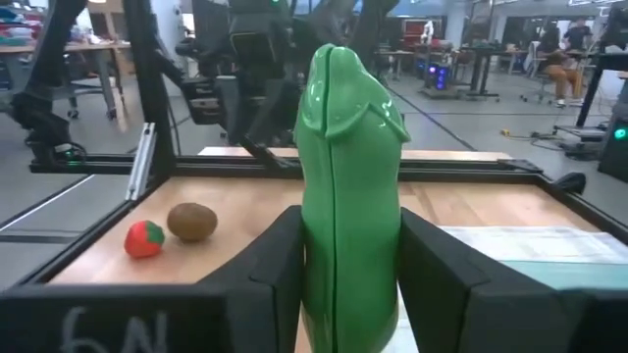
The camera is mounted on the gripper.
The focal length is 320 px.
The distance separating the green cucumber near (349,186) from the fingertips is 2.4 centimetres.
